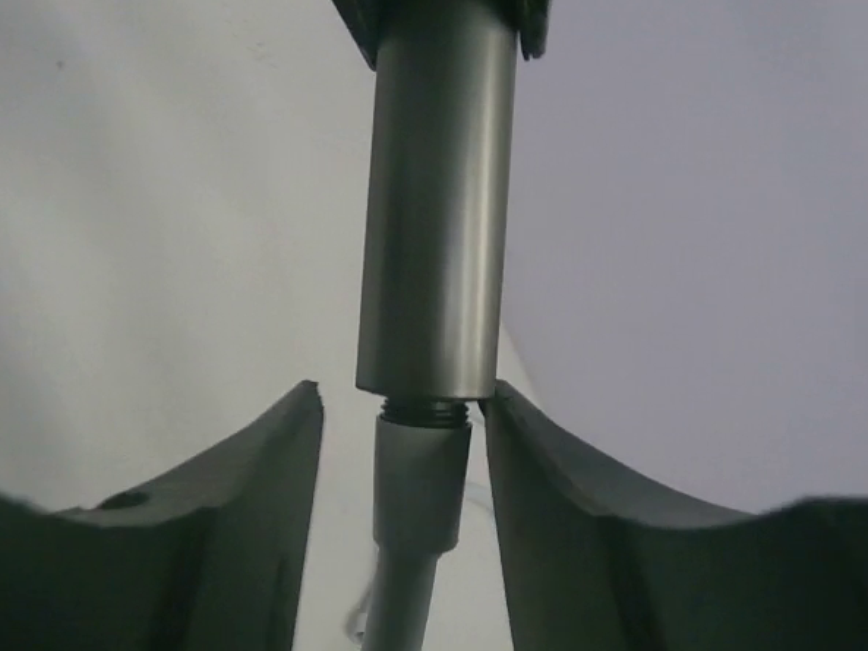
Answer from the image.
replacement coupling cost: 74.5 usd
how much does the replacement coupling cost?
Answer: the replacement coupling costs 74.5 usd.
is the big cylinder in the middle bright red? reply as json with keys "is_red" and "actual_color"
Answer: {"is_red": false, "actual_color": "metallic grey"}
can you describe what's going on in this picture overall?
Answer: a shiny metallic cylinder hangs down the middle of the view, with a narrower grey threaded piece and a tube below it. dark, blurry gripper fingers come in from both sides near the bottom. the background is mostly plain, in pale off-white and greyish purple.
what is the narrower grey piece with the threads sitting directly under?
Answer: the shiny metal cylinder
